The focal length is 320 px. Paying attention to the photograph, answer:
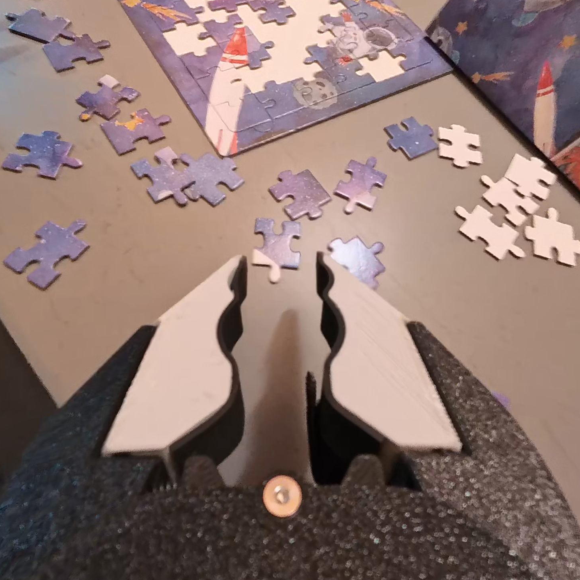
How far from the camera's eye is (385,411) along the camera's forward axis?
6.9 cm

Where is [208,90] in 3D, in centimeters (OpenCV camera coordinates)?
(-5.7, -14.0, 22.5)

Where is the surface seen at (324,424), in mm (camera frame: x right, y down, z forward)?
(8, 33, 79)

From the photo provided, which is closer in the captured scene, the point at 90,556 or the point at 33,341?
the point at 90,556

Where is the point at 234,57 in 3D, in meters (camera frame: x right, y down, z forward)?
(-0.041, -0.173, 0.240)

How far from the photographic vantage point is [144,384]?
0.075 meters

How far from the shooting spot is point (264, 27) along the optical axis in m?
0.257

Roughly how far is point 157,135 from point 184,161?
2.5cm

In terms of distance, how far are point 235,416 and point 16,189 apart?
200 mm

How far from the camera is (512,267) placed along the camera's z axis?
0.205 metres

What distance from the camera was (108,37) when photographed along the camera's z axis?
233 mm

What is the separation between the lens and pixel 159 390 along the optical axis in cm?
7.3

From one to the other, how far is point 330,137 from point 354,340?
0.603 ft

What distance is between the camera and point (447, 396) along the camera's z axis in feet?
0.238

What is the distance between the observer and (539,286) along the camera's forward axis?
0.664ft

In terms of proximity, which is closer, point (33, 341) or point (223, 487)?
point (223, 487)

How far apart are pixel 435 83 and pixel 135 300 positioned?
0.275m

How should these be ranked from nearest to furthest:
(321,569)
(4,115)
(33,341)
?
(321,569) < (33,341) < (4,115)

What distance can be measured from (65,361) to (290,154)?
0.177 metres

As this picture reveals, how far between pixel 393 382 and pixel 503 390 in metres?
0.140

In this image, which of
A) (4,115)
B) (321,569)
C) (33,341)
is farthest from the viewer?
(4,115)

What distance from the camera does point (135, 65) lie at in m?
0.227

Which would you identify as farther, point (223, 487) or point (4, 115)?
point (4, 115)
